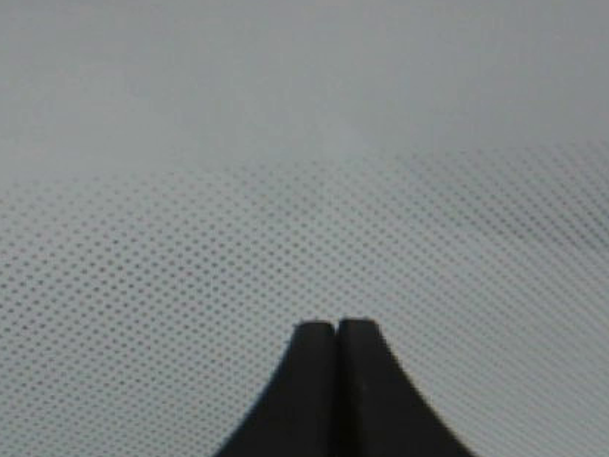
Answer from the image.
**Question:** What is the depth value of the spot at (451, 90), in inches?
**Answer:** Close to 11.7 in.

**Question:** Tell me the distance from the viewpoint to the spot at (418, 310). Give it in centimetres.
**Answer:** It's 31.6 cm away.

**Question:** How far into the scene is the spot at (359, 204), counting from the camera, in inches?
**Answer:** I'd estimate 11.9 in.

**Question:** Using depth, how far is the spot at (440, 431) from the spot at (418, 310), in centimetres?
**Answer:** Looks like 23.3 cm.

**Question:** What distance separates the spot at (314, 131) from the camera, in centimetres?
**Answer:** It's about 29.3 cm away.

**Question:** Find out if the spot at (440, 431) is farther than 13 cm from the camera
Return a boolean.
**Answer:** False

